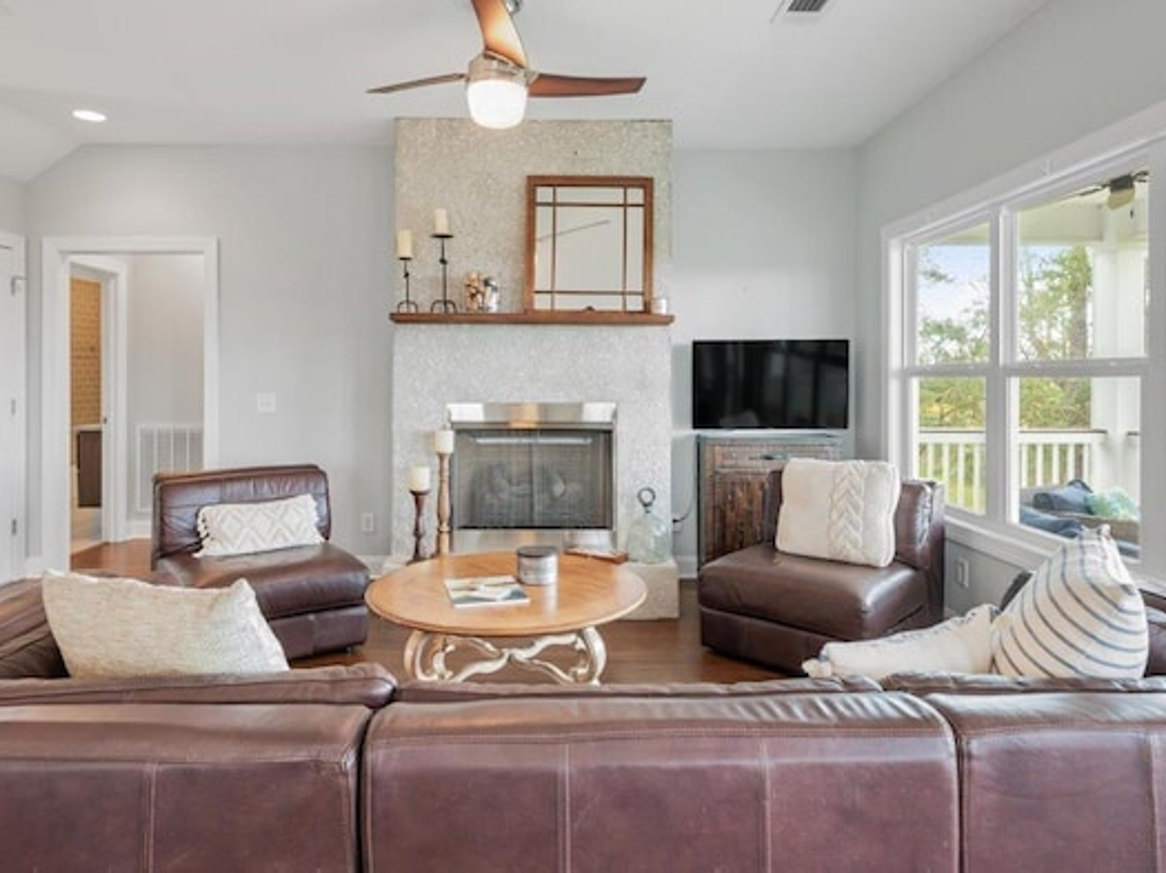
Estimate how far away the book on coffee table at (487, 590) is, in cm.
232.2
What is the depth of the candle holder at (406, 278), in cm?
397.5
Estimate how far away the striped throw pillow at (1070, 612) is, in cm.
133.8
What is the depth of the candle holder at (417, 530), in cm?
355.9
